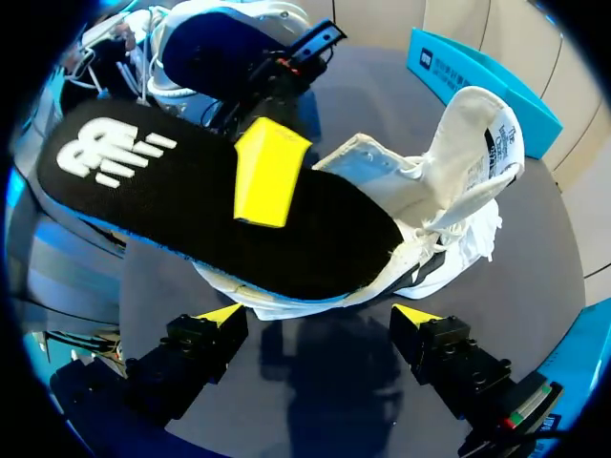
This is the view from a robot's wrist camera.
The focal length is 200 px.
the point at (353, 337) or the black insole at (172, 205) in front:
The black insole at (172, 205)
depth of the point at (421, 75):
13.5 in
relative depth the point at (335, 99) wrt the point at (216, 256):
9.7 in
the black insole at (172, 205)–the point at (314, 142) distance:
9.8 in
distant one of the point at (314, 142), the point at (456, 324):
The point at (314, 142)
